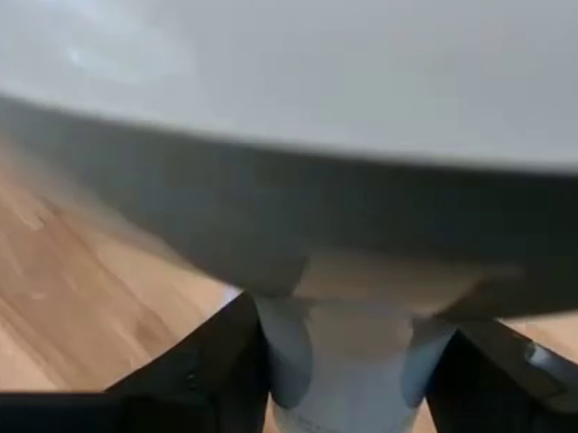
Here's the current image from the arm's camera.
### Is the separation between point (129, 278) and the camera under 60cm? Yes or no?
yes

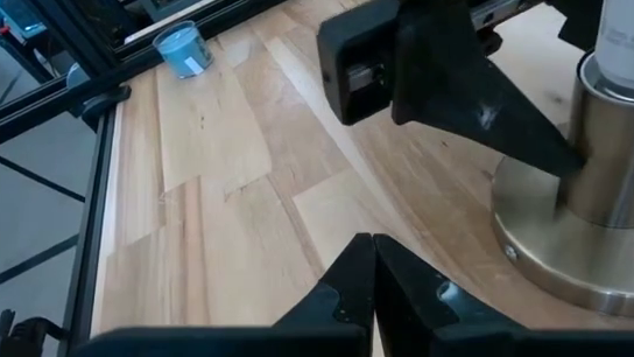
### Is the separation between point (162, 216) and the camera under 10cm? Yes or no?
no

